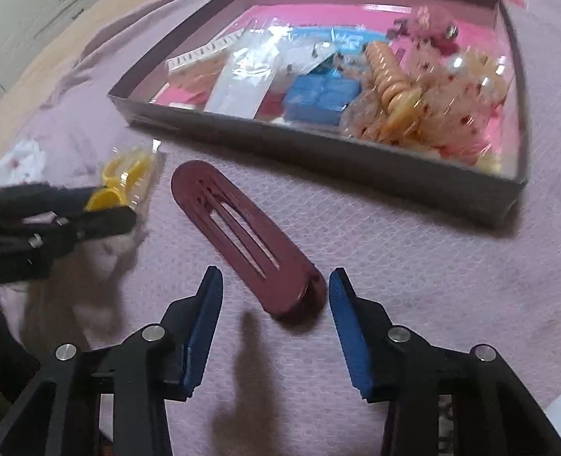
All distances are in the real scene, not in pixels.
What distance is there between the point at (229, 285) and the point at (319, 365)?
Answer:
2.4 inches
Could you figure out which of the point at (17, 147) and the point at (496, 368) is farther away?
Answer:
The point at (17, 147)
Check which of the point at (218, 32) and the point at (319, 365) is farther from the camera.
Answer:
The point at (218, 32)
Which is the more faraway one, the point at (359, 428) or the point at (229, 285)?
Answer:
The point at (229, 285)
The point at (136, 153) is how far from the camera?
Answer:
7.9 inches
Calculate the distance from the point at (17, 147) to the point at (218, 32).
Answer:
13.4 inches
